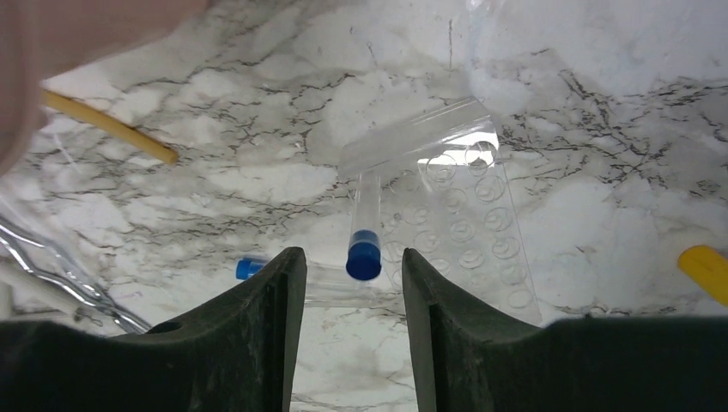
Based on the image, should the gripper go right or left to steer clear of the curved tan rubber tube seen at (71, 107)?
right
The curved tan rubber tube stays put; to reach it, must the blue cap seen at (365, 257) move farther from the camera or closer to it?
farther
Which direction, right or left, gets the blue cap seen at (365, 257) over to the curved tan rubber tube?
left
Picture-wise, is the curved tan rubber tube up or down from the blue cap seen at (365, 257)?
up
